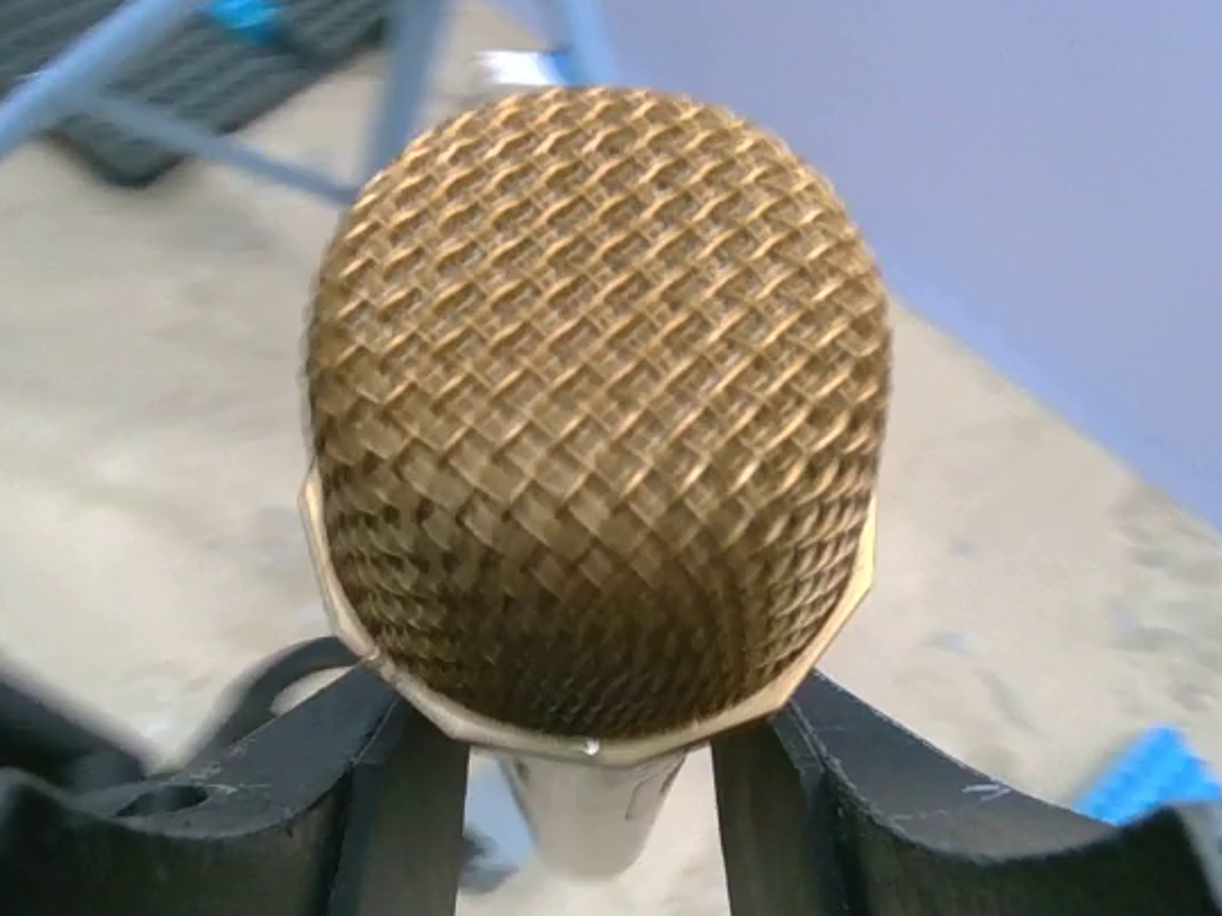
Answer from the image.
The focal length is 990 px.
* **the gold-brown toy microphone @ (599, 318) width, estimated:** 2.2 in.
* **depth to the gold-brown toy microphone @ (599, 318):** 2.9 in.
